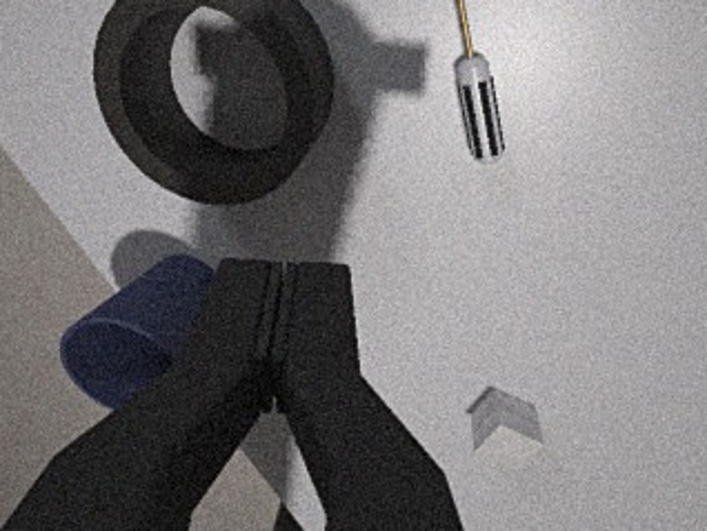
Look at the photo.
Pick the nearer of the block at x=505, y=429 and the cup at x=141, y=307. -> the cup
Distance between the point at x=521, y=312 and the cup at x=141, y=307 please -> 22 cm
Camera-to-screwdriver at x=476, y=94 range? -> 22 cm
Say the depth of the point at x=670, y=25. -> 21 cm
